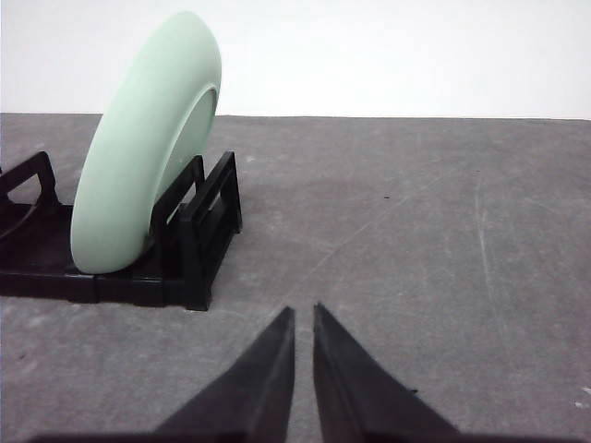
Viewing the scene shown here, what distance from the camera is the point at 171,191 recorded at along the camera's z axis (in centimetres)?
28.5

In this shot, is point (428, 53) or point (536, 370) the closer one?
point (536, 370)

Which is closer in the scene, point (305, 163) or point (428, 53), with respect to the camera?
point (305, 163)

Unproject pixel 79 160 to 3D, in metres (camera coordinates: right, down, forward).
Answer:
(-0.292, -0.079, 0.548)

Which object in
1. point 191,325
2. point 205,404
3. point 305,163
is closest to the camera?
point 205,404

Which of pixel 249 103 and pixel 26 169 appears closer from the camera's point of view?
pixel 26 169

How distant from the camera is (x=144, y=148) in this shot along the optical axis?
0.230 metres

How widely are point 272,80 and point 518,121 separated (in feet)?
1.308

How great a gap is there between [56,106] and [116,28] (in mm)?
182

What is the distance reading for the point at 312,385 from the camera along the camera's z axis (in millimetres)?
250

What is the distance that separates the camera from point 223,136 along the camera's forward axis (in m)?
0.623

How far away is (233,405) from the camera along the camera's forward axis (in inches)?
2.92

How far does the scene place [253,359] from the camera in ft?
0.301

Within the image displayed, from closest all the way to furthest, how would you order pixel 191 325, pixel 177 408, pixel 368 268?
pixel 177 408 → pixel 191 325 → pixel 368 268

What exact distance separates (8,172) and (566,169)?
585 millimetres

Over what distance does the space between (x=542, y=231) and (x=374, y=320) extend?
21.0 centimetres

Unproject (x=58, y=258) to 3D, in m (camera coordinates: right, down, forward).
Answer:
(-0.207, 0.033, 0.354)

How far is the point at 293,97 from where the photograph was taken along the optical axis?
69.1cm

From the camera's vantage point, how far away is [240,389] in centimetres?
7.9

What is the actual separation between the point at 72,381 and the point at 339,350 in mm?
228

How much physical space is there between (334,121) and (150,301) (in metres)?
0.459

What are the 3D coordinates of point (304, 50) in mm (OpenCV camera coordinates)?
(1, -266, 654)

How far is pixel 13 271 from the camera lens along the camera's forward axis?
31.3 centimetres
